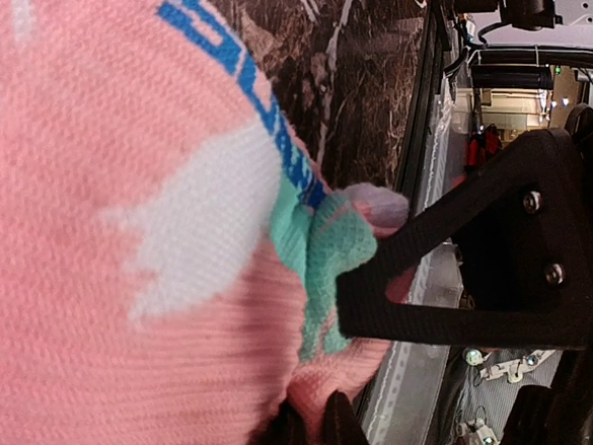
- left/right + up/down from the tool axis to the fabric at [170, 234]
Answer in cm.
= 2.5 to the left / 5.9 up
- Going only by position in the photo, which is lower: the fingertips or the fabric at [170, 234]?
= the fingertips
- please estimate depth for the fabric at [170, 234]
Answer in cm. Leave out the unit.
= 5.7
